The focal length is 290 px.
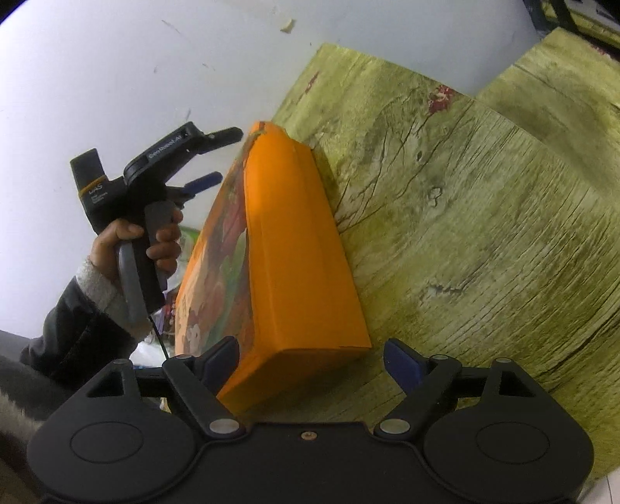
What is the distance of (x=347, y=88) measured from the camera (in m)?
0.284

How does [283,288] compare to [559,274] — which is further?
[283,288]

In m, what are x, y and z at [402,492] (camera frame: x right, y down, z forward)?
(0.016, 0.038, 0.037)

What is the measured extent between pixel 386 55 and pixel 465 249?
46.5 cm

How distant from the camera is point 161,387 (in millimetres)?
74

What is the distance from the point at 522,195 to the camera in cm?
11.8

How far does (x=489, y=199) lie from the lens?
5.31 inches

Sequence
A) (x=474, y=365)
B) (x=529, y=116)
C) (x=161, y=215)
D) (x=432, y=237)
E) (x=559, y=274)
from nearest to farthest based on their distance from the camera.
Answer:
(x=559, y=274)
(x=474, y=365)
(x=432, y=237)
(x=161, y=215)
(x=529, y=116)

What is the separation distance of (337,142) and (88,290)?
28.6 cm

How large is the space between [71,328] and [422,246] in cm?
31.0

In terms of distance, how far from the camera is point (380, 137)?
0.728ft

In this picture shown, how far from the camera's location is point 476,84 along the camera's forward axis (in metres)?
0.470

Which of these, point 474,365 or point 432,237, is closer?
point 474,365

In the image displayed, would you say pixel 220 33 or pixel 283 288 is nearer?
pixel 283 288

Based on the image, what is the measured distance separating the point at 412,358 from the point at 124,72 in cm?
54.4

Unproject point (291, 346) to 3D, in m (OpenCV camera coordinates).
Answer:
(-0.010, 0.041, 0.151)

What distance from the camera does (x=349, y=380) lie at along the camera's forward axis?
0.195m

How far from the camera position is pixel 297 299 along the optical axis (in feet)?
0.566

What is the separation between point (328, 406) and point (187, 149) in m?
0.242

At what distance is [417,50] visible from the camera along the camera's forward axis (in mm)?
405

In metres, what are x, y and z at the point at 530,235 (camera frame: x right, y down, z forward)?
(0.109, -0.017, 0.112)

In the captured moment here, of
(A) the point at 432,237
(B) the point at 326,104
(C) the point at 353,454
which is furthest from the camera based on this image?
(B) the point at 326,104

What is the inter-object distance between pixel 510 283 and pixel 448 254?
0.139 ft
